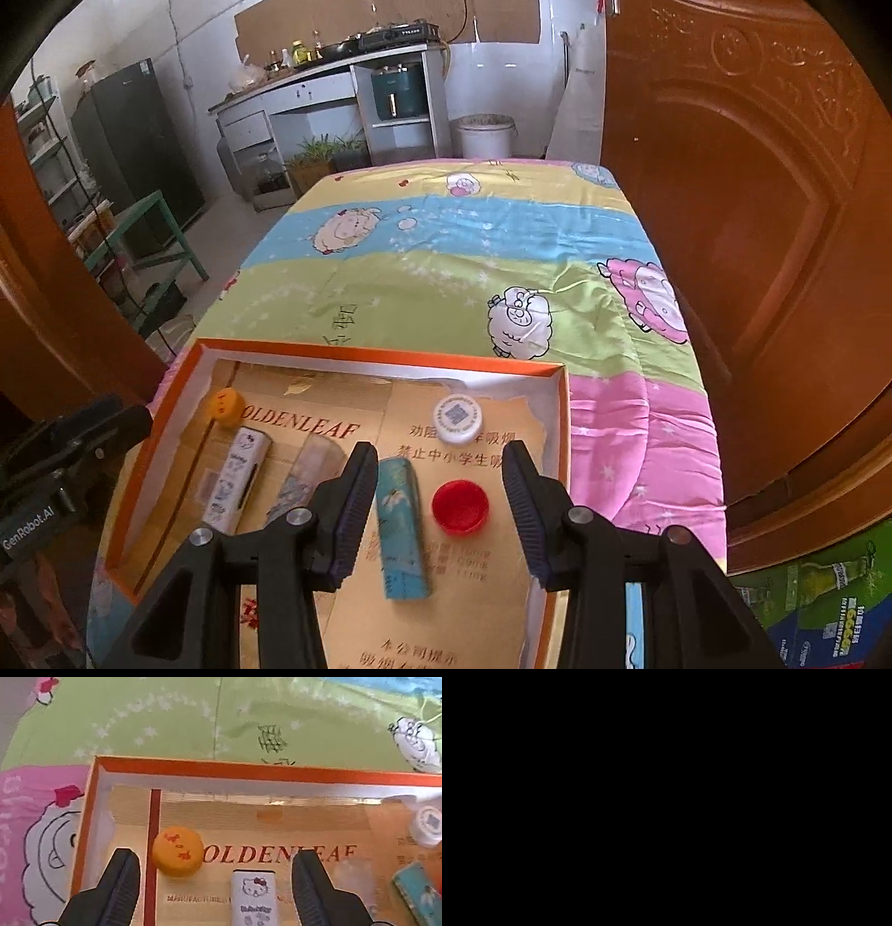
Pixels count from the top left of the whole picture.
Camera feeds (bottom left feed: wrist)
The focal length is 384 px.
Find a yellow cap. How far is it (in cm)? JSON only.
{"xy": [177, 851], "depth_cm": 21.3}
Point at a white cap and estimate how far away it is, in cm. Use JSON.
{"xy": [429, 826], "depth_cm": 24.7}
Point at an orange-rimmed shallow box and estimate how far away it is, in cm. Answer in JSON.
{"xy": [288, 774], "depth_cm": 24.5}
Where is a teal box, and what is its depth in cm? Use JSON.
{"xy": [428, 908], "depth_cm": 20.3}
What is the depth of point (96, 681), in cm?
32.9
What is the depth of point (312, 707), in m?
0.336
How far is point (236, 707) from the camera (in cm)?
32.4
